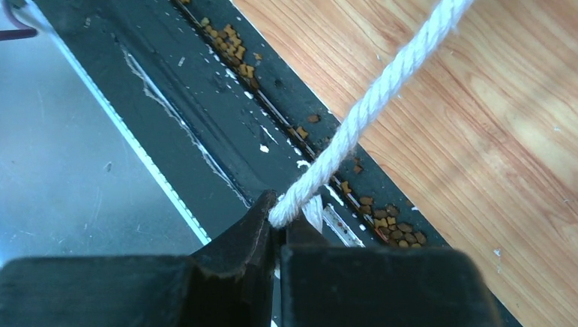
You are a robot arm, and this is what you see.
Prompt: Checking: how far is the spot at [372, 130] from the spot at [177, 82]? Use cm.
Response: 17.1

Prompt: Next, the distance between the spot at [500, 262] and the spot at [356, 205]. Use cm.
Response: 9.7

Prompt: Which is nearer in depth, the spot at [500, 262] or the spot at [177, 82]?
Response: spot at [500, 262]

Prompt: Which is nearer to the camera, would you say: the spot at [16, 85] or the spot at [402, 32]?
Response: spot at [402, 32]

